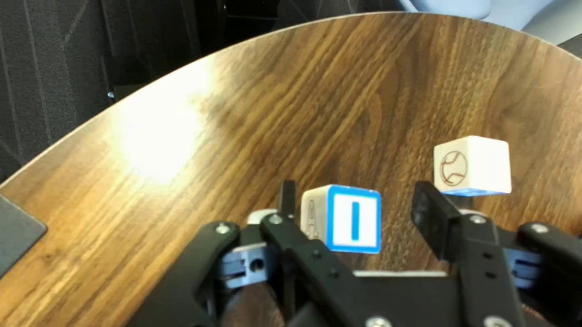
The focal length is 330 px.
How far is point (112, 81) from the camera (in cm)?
112.4
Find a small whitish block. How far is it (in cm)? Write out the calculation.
Pixel: (343, 220)
Edge pixels: (339, 251), (343, 186)
Apparent span = √((343 − 339)² + (251 − 186)²) = 65 px
True span ≈ 3.0 cm
Distance = focal length × true span ÷ apparent span = 330 × 3.0 ÷ 65 = 15.2 cm
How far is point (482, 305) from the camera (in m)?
0.074
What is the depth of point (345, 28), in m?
0.208
